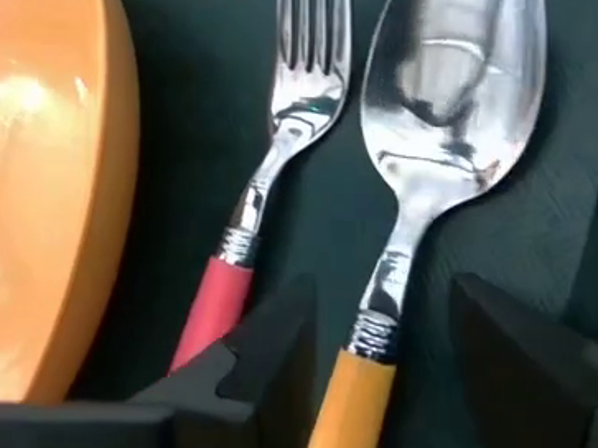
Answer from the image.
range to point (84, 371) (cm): 17.8
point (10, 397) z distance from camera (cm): 18.9
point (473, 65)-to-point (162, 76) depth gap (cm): 7.6
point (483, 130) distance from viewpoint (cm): 11.2
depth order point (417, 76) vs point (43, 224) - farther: point (43, 224)
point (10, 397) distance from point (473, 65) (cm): 18.2
